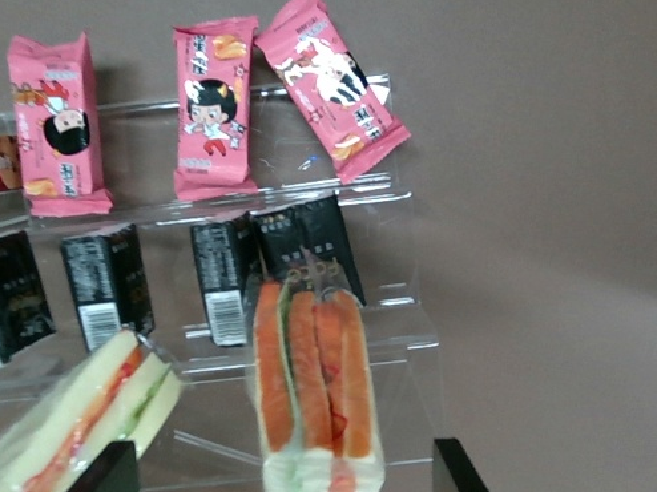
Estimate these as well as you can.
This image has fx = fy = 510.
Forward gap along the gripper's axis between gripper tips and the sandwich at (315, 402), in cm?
Roughly 4.6 centimeters.
